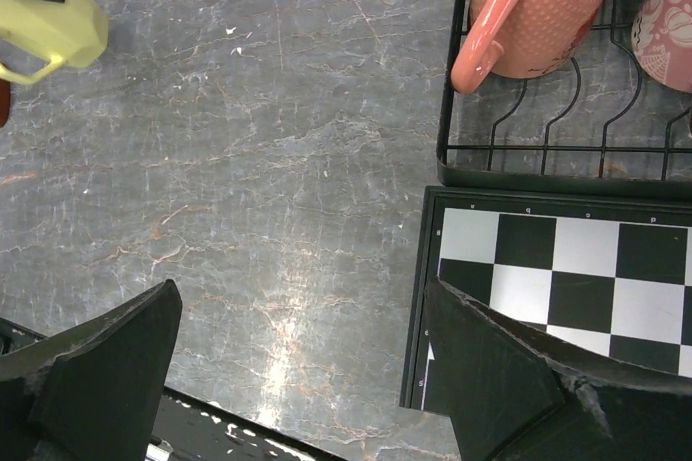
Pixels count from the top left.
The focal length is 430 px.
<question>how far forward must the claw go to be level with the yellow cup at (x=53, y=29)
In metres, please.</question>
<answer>about 0.295 metres</answer>
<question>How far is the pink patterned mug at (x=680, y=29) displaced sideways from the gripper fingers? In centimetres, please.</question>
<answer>right by 21.2 centimetres</answer>
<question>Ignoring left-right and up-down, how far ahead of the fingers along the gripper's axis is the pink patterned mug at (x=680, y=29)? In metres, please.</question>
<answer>about 0.163 metres</answer>
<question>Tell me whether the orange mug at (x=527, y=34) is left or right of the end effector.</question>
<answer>right</answer>
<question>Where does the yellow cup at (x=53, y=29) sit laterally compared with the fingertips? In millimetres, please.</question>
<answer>left by 217 millimetres</answer>
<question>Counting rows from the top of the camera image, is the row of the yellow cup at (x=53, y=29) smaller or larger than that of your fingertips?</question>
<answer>smaller</answer>
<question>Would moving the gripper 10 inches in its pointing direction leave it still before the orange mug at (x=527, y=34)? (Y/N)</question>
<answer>N</answer>
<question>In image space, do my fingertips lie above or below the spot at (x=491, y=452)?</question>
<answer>above</answer>
